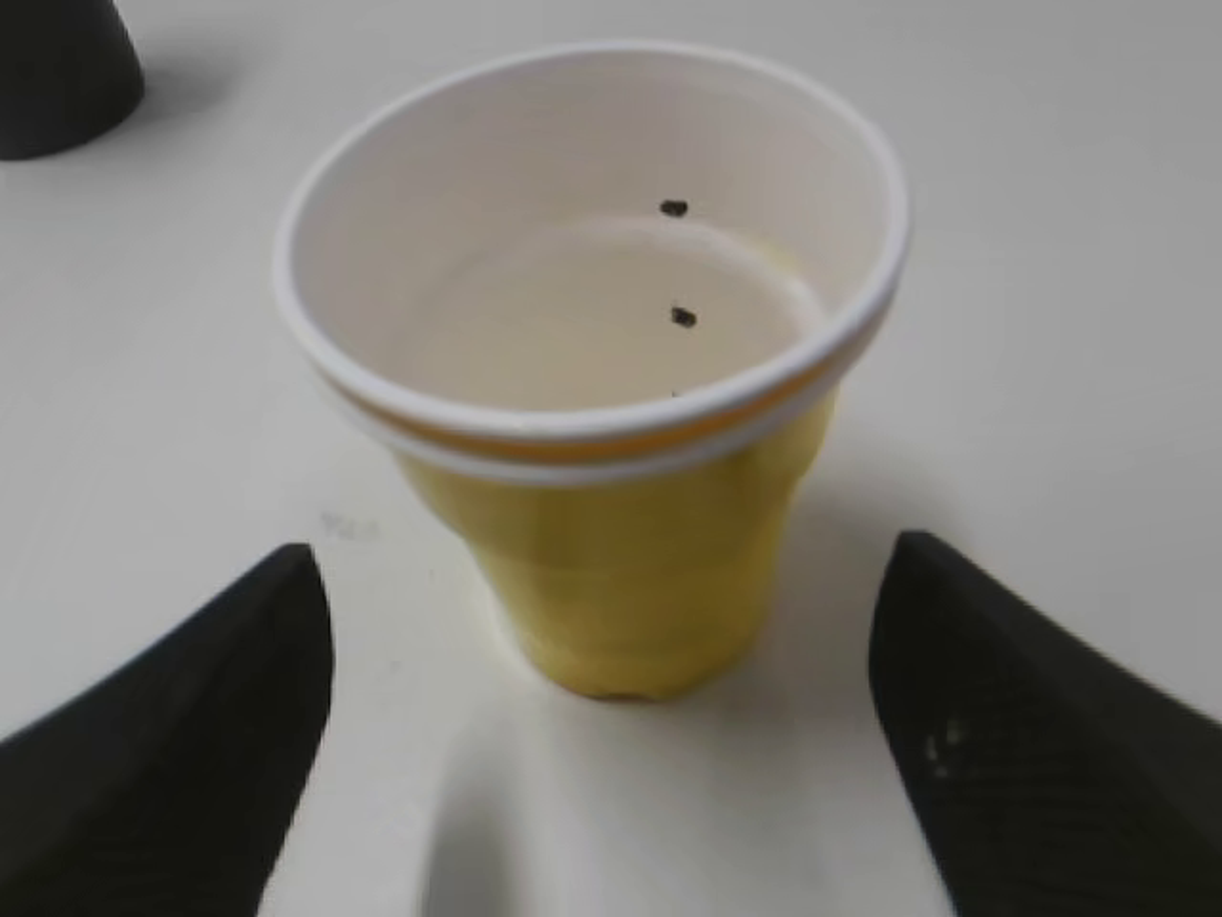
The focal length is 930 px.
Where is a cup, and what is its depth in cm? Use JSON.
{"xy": [592, 276], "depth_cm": 13.9}
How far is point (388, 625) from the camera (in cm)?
16.7
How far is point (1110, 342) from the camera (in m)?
0.195
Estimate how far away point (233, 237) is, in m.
0.242
